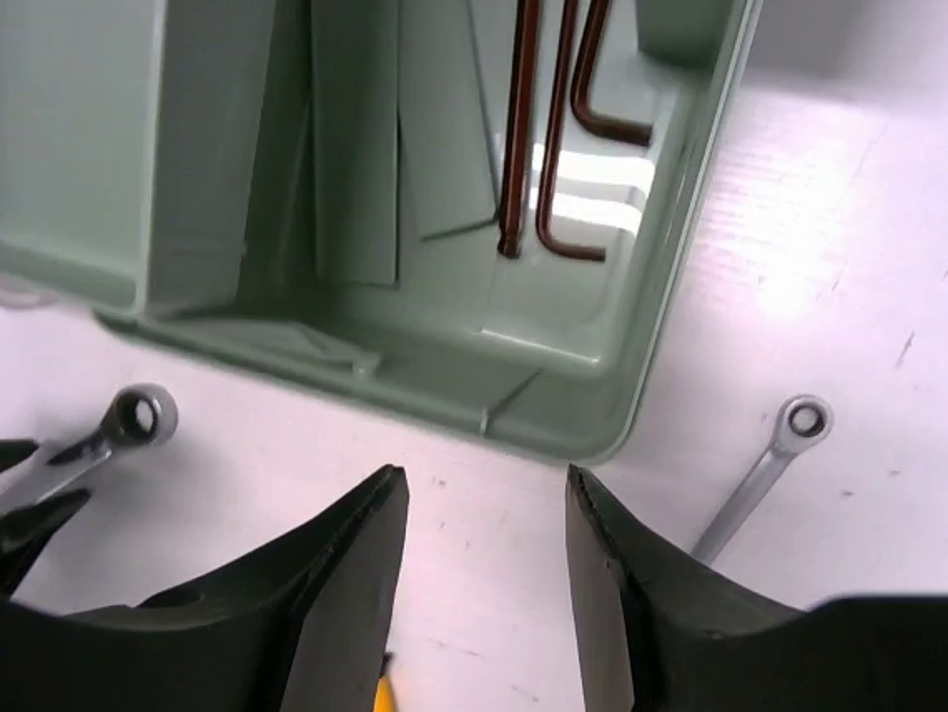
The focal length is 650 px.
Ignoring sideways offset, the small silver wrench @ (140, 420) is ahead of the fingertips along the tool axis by 15 cm.
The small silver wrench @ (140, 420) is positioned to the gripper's left.
